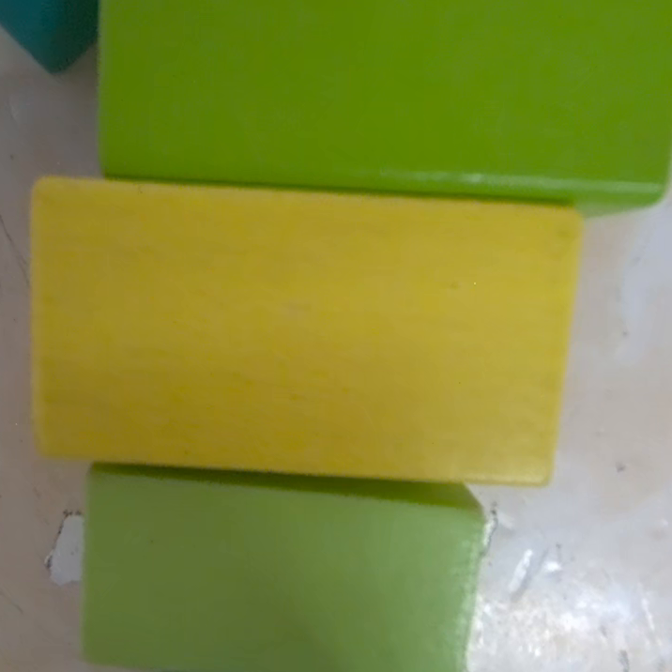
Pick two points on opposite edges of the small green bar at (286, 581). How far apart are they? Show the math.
Real size: about 4.8 cm
Endpoints: (81, 570), (475, 592)
Size in the image = sqrt((475 - 81)^2 + (592 - 570)^2) = 395 px
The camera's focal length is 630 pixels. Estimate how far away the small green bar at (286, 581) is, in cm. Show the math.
Distance from the camera = focal length * real size / size in the image = 630 * 4.8 / 395 = 7.7 cm
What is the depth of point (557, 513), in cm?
10.1
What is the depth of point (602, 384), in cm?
9.8
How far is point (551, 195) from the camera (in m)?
0.065
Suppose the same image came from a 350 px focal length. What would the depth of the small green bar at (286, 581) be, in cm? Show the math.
Distance from the camera = focal length * real size / size in the image = 350 * 4.8 / 395 = 4.3 cm
